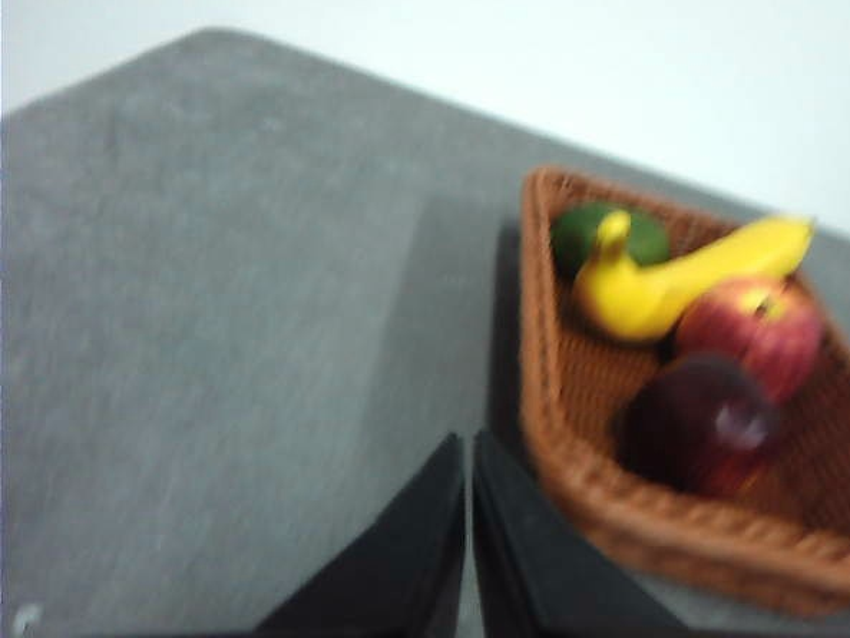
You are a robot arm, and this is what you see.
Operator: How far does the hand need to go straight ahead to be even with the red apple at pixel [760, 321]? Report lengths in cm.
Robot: Looks like 20.2 cm.
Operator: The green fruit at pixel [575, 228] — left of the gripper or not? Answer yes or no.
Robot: no
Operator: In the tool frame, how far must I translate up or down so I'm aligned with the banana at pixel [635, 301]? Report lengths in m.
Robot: The up/down offset of the banana at pixel [635, 301] from the tool axis, in the gripper's frame, is 0.057 m down.
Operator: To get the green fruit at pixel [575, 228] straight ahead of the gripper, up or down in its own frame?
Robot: To aim directly at the green fruit at pixel [575, 228], the end effector must shift, in its own frame, down.
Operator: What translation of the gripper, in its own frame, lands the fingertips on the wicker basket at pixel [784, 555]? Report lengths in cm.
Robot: In the end effector's own frame, reaching the wicker basket at pixel [784, 555] takes a move of 10.7 cm right, 9.1 cm down and 7.3 cm forward.
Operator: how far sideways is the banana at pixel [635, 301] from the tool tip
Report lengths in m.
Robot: Approximately 0.090 m right.
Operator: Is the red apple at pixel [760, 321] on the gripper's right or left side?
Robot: It's right for the red apple at pixel [760, 321].
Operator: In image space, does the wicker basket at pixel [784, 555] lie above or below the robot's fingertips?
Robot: The wicker basket at pixel [784, 555] appears below the robot's fingertips in the image.
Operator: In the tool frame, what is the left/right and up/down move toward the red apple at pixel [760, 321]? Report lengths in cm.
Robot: In the gripper's frame, pointing the fingers straight at the red apple at pixel [760, 321] calls for a shift of 14.7 cm right and 5.8 cm down.
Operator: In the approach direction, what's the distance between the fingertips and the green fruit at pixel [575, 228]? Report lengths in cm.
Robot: About 29.3 cm, forward only.
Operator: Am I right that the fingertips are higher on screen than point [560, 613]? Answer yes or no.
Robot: Yes.
